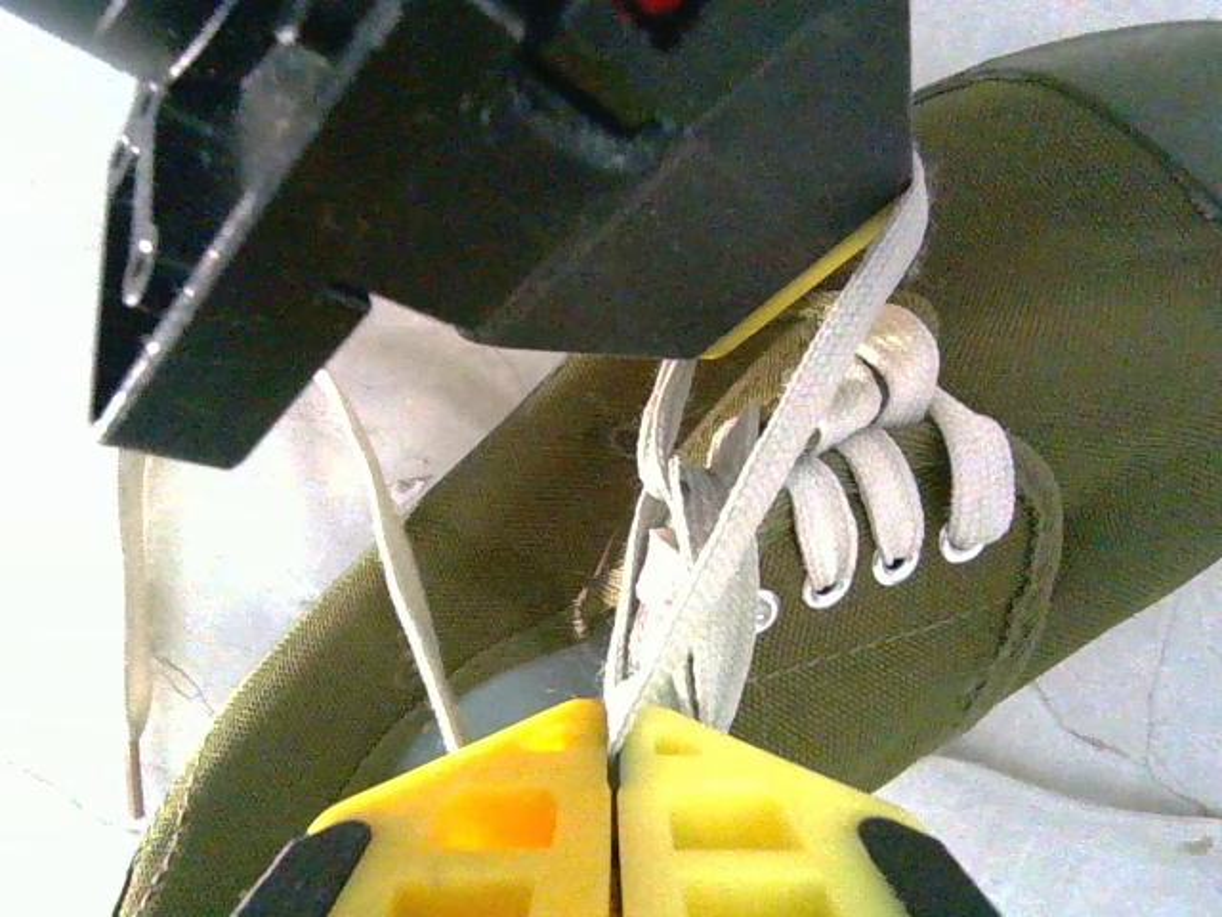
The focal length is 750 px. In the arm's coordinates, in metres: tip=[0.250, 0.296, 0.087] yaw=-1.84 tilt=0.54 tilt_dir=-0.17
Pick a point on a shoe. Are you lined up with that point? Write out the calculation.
Shoe: pixel (1072, 266)
Where the gripper would land: (632, 644)
Gap right in the image: about 0.075 m
Gap up in the image: about 0.069 m
Image right, in the arm's axes = (cos(yaw), sin(yaw)) = (cos(-1.84), sin(-1.84)) = (-0.266, -0.964)
Image up, in the arm's axes = (-sin(yaw), cos(yaw)) = (0.964, -0.266)
Move = gap right * image right + gap up * image up = 0.075 * (-0.266, -0.964) + 0.069 * (0.964, -0.266) = (0.047, -0.091) m
New position = tip + move = (0.250, 0.296) + (0.047, -0.091) = (0.297, 0.205) m
Length of the move = sqrt(0.047^2 + (-0.091)^2) = 0.102 m
Lined up (within 0.02 m)? 0.102 >= 0.02, so no
